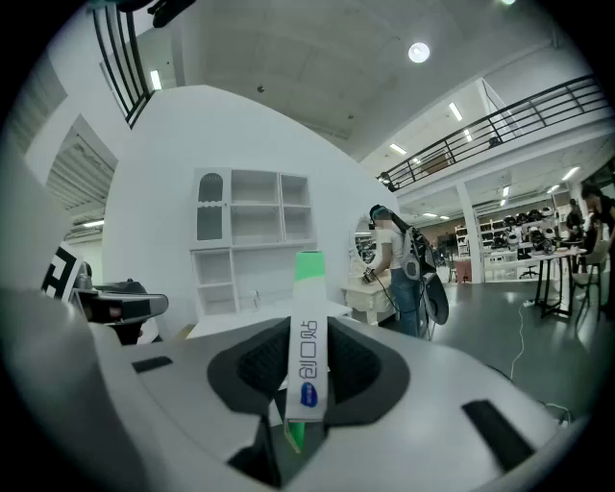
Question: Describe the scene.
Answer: A wide-angle view shows a large indoor space with white walls, a white shelving unit and a railed upper level. A person wearing headgear and a backpack-like rig stands at a white table near a mirror. On the right are more tables, shelves of equipment and another person.

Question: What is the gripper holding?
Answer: It is holding a slim white and green package with Chinese characters on it.

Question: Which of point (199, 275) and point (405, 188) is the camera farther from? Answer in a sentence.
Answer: That would be point (405, 188).

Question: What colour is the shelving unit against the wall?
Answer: The shelving unit is white.

